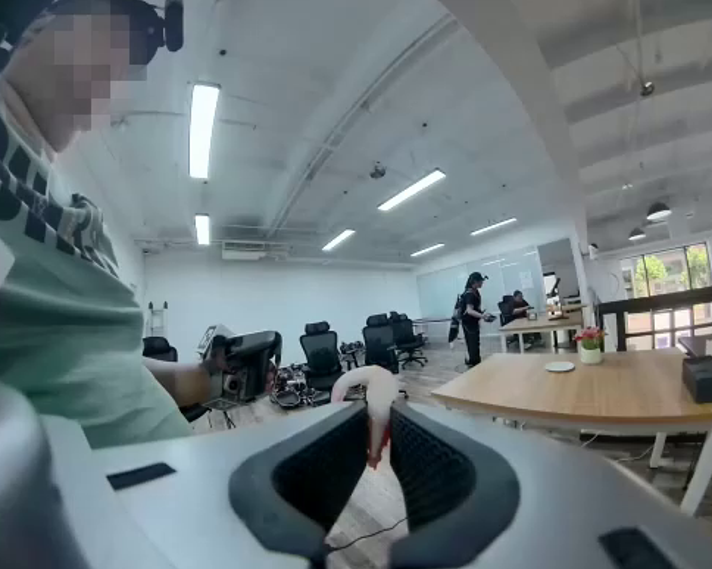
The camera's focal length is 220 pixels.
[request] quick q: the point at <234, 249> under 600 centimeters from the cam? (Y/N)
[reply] Y.
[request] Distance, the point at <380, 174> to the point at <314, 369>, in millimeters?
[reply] Somewhere around 2600 millimeters.
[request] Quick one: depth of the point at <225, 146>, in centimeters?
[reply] Roughly 246.8 centimeters from the viewpoint.
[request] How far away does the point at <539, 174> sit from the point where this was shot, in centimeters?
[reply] Close to 364.4 centimeters.
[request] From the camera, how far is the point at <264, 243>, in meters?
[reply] That's 4.756 meters.
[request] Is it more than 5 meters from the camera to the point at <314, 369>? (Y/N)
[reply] N.
